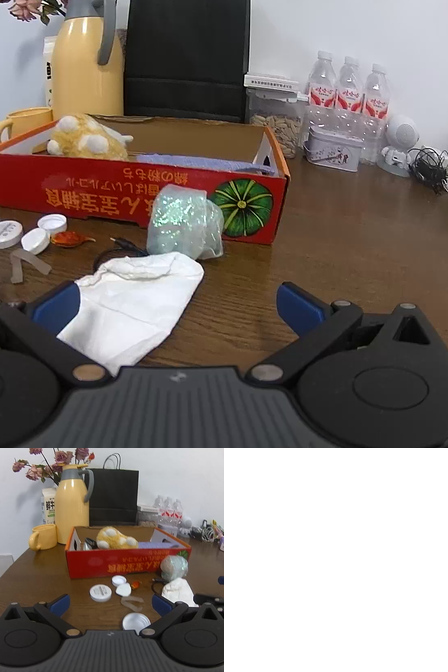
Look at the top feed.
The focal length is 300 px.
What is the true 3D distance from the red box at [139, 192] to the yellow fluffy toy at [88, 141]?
~3.1 inches.

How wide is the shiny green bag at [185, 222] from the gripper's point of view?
~2.2 inches.

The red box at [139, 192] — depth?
~11.0 inches.

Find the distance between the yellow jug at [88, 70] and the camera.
~18.3 inches.

